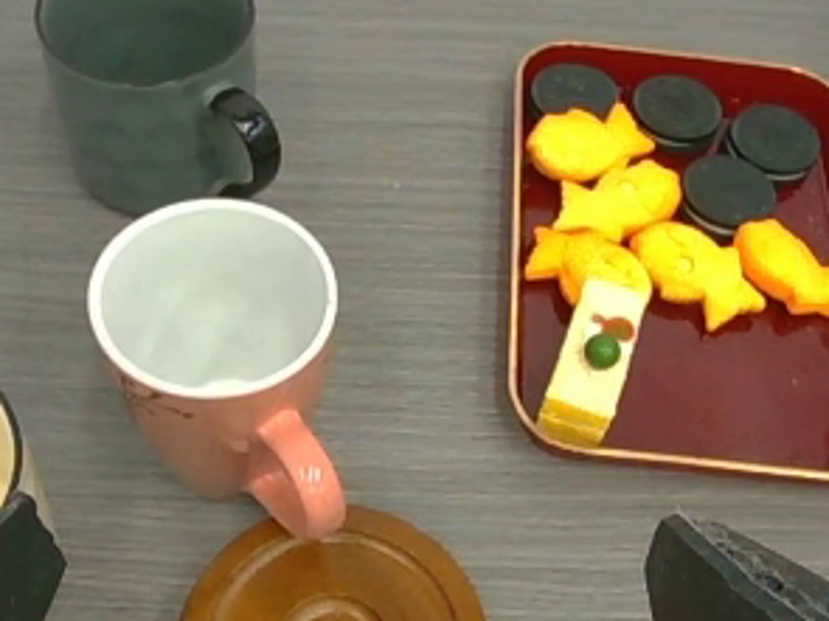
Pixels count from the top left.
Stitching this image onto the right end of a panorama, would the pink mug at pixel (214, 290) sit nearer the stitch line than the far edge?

Yes.

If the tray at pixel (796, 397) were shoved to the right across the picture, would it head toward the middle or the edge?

The edge.

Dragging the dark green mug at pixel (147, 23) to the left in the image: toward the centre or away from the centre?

Away from the centre.

